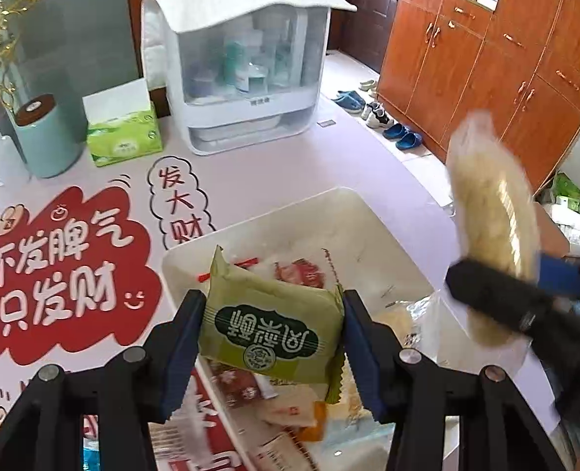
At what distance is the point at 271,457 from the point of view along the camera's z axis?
0.702 feet

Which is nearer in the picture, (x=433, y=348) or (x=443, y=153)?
(x=433, y=348)

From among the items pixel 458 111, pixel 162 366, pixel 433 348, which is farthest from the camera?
pixel 458 111

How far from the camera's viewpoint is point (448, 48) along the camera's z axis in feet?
4.439

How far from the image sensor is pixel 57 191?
1.358 ft

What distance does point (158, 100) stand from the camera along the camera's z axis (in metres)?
0.510

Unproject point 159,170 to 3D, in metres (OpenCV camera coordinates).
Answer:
(-0.218, -0.109, 0.466)

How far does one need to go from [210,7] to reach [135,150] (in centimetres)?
27.7

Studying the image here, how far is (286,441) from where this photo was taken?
0.250 m

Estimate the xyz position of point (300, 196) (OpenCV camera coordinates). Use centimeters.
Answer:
(1.7, -6.0, 46.6)

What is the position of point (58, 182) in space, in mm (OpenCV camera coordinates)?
(-420, -93, 428)

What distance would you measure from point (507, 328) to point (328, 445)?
10.51 inches

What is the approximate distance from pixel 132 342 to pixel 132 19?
0.536 meters

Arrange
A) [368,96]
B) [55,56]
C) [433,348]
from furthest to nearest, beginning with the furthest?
[368,96] > [55,56] > [433,348]

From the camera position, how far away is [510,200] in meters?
0.093

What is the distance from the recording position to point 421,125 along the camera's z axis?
181.4cm

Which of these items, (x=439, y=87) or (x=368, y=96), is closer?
(x=439, y=87)

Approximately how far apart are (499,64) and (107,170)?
1775 millimetres

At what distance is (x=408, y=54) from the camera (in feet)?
5.344

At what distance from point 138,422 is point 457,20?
6.454 ft

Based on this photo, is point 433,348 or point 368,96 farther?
point 368,96

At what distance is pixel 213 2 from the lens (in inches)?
11.41

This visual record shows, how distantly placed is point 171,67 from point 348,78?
234.9 centimetres
